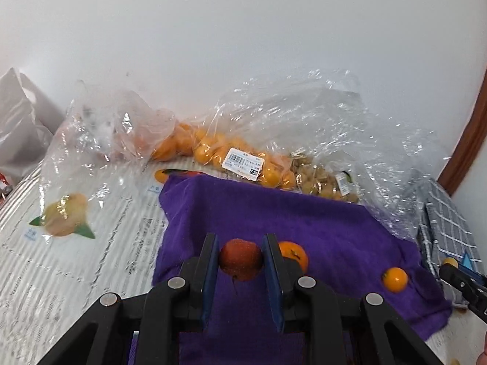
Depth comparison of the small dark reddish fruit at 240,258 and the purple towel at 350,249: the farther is the purple towel.
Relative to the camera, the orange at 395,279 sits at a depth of 8.1 in.
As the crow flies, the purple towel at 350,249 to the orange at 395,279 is 3.0 in.
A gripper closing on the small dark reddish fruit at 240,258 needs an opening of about 0.9 in.
